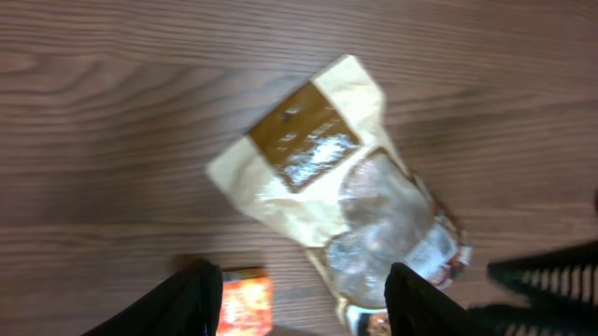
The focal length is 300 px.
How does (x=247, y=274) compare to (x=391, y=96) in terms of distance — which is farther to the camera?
(x=391, y=96)

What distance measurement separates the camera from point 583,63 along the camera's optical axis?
32.4 cm

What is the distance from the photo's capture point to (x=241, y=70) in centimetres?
24.2

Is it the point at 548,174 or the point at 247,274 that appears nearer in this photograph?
the point at 247,274

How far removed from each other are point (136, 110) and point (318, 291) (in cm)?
22.1

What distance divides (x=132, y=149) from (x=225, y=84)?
0.09 metres

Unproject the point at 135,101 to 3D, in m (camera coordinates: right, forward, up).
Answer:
(-0.124, 0.228, 0.051)

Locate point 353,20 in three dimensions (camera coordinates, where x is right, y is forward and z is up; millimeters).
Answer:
(46, 258, 127)

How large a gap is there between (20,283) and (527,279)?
0.36 meters

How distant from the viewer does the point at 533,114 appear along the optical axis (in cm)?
31.7

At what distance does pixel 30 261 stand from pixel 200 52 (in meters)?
0.20

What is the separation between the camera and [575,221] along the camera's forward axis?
354mm

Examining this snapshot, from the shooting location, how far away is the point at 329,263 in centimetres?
26.7

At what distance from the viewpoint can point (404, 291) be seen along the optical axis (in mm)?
81

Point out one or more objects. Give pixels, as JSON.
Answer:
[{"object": "bag", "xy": [345, 182]}]

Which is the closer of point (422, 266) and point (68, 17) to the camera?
point (68, 17)

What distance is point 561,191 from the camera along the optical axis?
1.122 feet

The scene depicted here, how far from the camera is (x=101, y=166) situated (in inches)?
8.98
